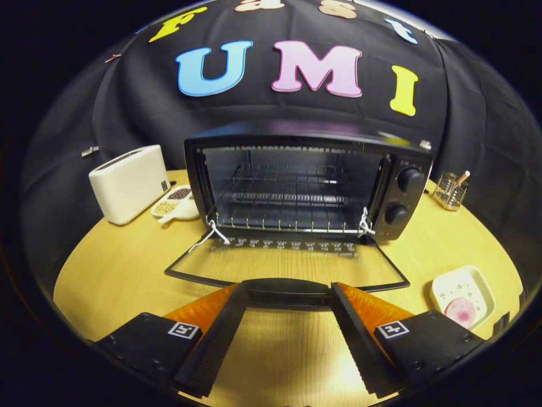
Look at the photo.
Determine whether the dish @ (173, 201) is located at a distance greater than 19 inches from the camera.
no
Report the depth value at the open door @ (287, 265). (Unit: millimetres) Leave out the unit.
252
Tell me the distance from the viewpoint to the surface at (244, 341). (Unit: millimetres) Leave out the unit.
148
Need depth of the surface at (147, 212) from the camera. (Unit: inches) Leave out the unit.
15
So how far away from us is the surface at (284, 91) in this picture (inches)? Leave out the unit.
22
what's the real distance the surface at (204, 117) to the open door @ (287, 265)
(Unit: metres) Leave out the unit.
0.68
